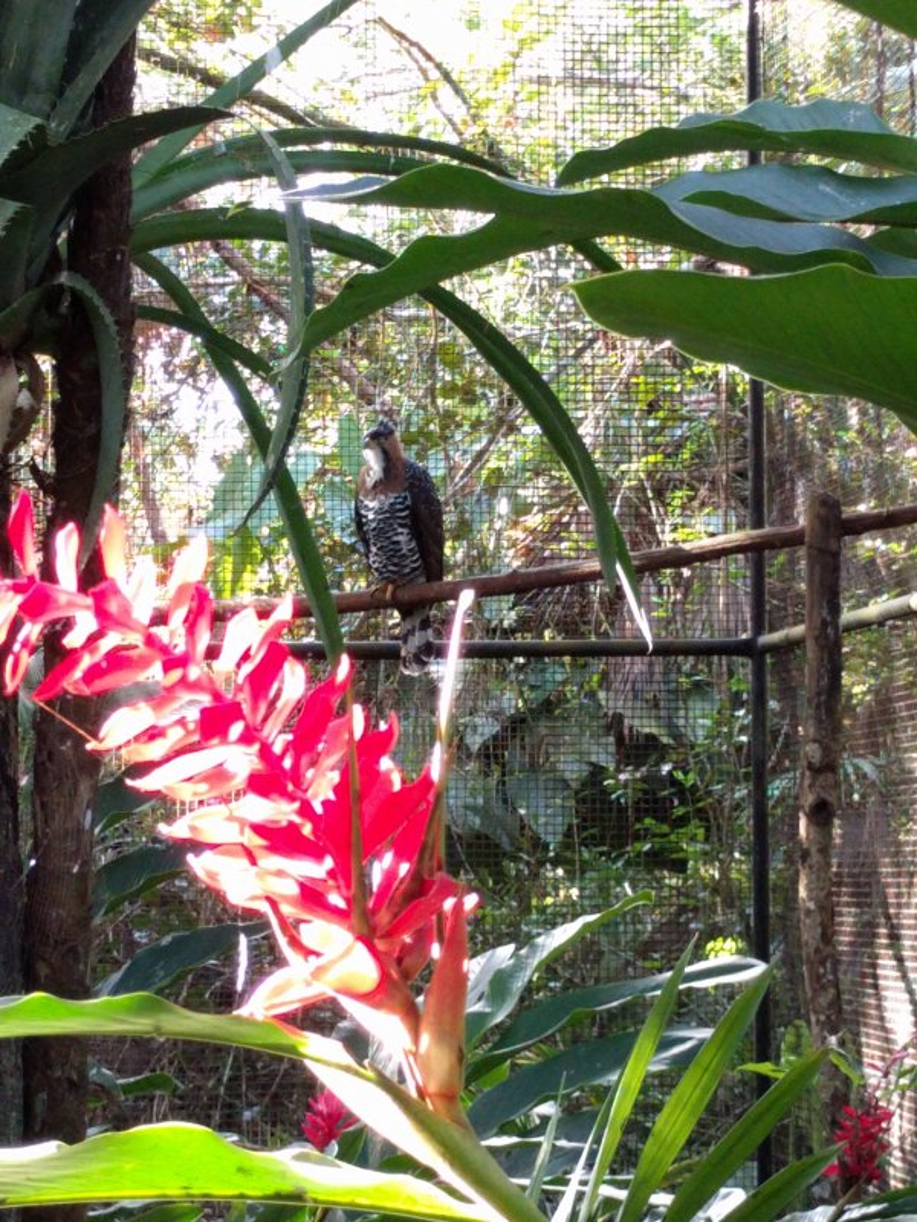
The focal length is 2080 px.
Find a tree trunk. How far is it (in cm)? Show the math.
Location: (61, 738)
Endpoints: (43, 1215), (126, 51)
Size in the image = √((126 - 43)² + (1215 - 51)²) = 1167 px
Real size ≈ 223.5 cm
Distance = focal length · real size / size in the image = 2080 · 223.5 / 1167 = 398.4 cm
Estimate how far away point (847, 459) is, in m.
6.521
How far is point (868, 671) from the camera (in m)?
6.238
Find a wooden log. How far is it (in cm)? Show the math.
Location: (821, 776)
Endpoints: (821, 492), (830, 1120)
Size in the image = √((830 - 821)² + (1120 - 492)²) = 628 px
Real size ≈ 145.7 cm
Distance = focal length · real size / size in the image = 2080 · 145.7 / 628 = 482.6 cm
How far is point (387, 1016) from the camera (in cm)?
242.9
